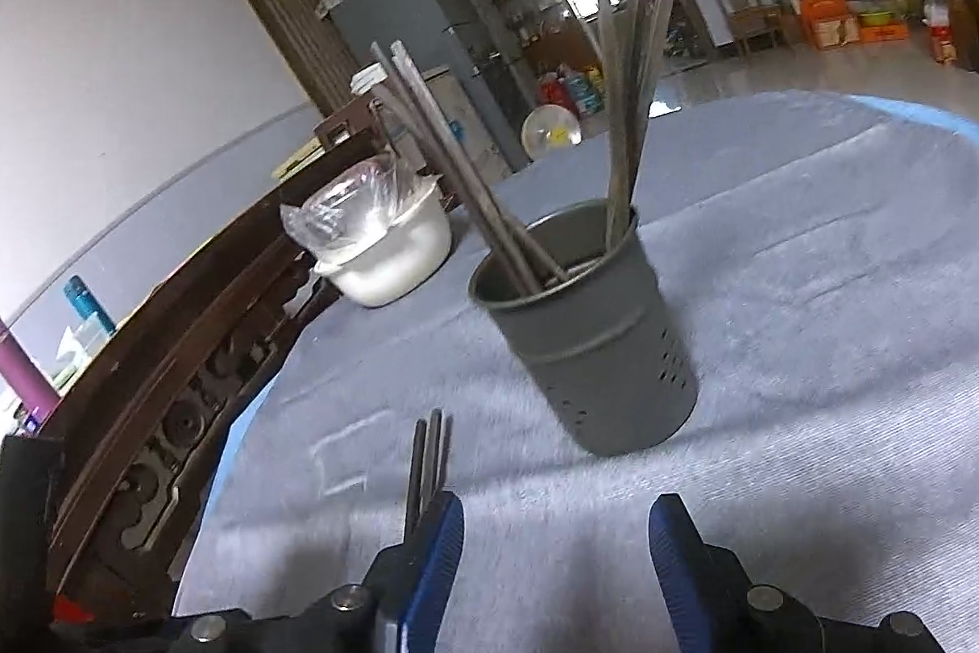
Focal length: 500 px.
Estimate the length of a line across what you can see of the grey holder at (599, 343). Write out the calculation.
Physical size ≈ 12.7 cm
Edges: (531, 224), (677, 429)
Apparent size = √((677 - 531)² + (429 - 224)²) = 252 px
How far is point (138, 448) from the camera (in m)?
0.423
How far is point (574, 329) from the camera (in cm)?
20.0
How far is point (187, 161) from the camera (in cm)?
138.9
